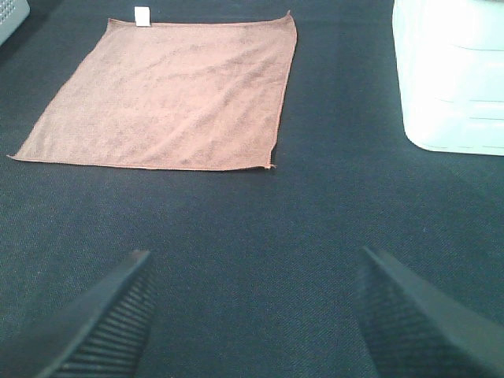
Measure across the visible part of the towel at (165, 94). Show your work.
Actual size ≈ 33.1 cm
Opposite edges: (53, 98), (284, 90)
Size in the image = √((284 - 53)² + (98 - 90)²) = 231 px
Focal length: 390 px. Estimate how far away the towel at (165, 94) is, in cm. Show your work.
Distance from the camera = focal length · actual size / size in the image = 390 · 33.1 / 231 = 55.9 cm
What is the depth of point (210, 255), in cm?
39.7
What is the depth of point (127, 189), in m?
0.46
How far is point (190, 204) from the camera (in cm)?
43.8
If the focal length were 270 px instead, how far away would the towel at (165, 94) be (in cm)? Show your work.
Distance from the camera = focal length · actual size / size in the image = 270 · 33.1 / 231 = 38.7 cm
